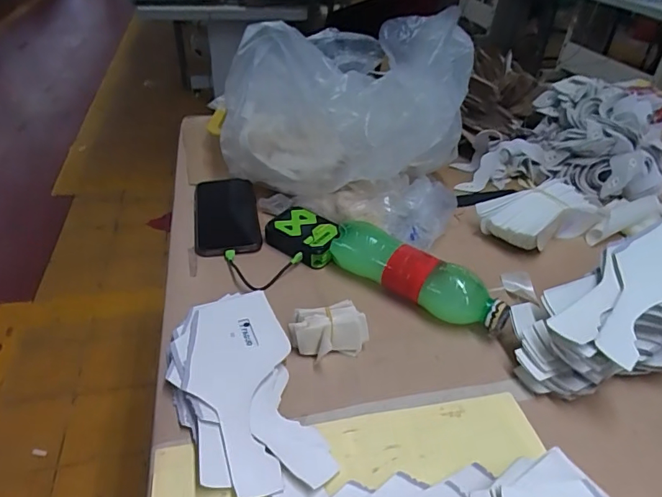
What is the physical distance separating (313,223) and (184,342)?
0.226 meters

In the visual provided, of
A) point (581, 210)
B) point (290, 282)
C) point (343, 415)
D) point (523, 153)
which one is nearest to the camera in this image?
point (343, 415)

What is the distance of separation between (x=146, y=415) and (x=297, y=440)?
923mm

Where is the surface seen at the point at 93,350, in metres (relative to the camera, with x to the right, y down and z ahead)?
(-0.661, 0.283, 1.332)

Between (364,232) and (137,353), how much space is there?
3.267 ft

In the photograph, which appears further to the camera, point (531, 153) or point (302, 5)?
point (302, 5)

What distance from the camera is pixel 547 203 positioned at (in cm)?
58.6

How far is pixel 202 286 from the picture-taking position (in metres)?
0.544

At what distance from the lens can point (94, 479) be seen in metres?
1.094

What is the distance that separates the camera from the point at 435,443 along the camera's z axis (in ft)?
1.321

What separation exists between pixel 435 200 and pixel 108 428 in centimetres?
100.4

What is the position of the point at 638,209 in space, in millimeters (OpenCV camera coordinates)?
(407, -51, 634)

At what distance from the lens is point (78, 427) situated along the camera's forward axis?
1.169m

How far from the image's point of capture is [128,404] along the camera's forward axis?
1200 millimetres

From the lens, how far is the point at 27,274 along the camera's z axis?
5.343 feet

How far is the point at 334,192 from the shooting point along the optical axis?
2.038 feet

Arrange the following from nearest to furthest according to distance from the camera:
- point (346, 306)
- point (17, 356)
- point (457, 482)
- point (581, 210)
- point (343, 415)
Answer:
point (457, 482), point (343, 415), point (346, 306), point (581, 210), point (17, 356)

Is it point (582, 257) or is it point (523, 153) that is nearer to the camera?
point (582, 257)

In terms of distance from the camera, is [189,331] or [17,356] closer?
[189,331]

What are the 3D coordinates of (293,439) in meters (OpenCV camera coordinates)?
(-0.031, 0.156, 0.390)

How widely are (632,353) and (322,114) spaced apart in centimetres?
42.0

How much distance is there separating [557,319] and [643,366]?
0.310ft

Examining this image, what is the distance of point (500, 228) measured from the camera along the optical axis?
1.952 feet
